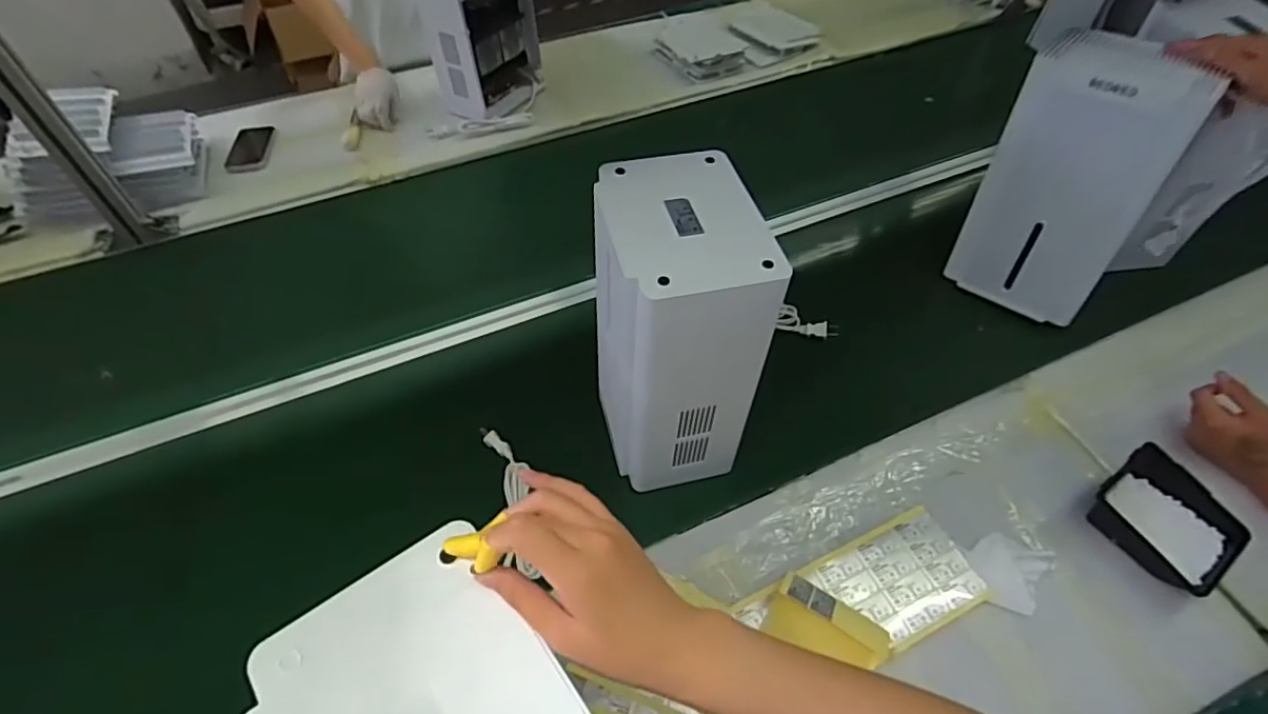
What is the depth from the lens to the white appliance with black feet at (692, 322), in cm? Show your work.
Edges: (689, 151), (700, 480)
Actual size across the view ≈ 37.0 cm
Size in pixels = √((700 − 689)² + (480 − 151)²) = 329 px
Focal length ≈ 620 px
Distance from the camera = focal length × actual size ÷ size in pixels = 620 × 37.0 ÷ 329 = 69.7 cm
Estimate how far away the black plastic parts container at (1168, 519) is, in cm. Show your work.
Edges: (1112, 474), (1226, 572)
Actual size across the view ≈ 17.4 cm
Size in pixels = √((1226 − 1112)² + (572 − 474)²) = 150 px
Distance from the camera = focal length × actual size ÷ size in pixels = 620 × 17.4 ÷ 150 = 71.9 cm
